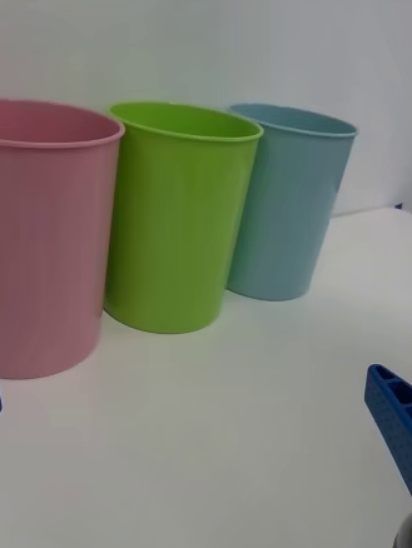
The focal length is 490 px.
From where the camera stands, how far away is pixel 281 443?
1.414 feet

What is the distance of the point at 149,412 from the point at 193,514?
105 millimetres

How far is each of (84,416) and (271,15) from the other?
541 millimetres

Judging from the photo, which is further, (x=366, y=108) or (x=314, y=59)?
(x=366, y=108)

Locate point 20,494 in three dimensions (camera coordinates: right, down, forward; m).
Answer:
(-0.131, 0.156, 0.350)

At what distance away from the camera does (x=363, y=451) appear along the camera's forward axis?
0.439 meters

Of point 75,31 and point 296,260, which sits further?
point 296,260

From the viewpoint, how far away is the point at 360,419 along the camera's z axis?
47.4 centimetres

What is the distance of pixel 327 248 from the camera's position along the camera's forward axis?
0.830 meters

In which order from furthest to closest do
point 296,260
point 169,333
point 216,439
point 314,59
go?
point 314,59 → point 296,260 → point 169,333 → point 216,439

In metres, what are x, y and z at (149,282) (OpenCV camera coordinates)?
(-0.060, 0.008, 0.519)

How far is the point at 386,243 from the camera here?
2.931ft

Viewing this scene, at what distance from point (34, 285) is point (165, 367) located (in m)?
0.164

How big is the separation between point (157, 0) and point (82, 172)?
27.1 cm

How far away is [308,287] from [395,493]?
32.1cm

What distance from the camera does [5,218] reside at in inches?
14.57

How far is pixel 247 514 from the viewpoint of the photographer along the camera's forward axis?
1.199ft

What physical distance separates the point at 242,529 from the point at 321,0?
2.169ft

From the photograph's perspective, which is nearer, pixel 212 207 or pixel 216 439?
pixel 216 439

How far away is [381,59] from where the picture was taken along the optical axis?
0.821m

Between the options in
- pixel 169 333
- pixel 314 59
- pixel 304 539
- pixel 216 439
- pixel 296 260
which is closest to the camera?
pixel 304 539

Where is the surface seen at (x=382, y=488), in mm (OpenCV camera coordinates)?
(140, 171, 406)

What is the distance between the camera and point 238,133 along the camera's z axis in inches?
21.66
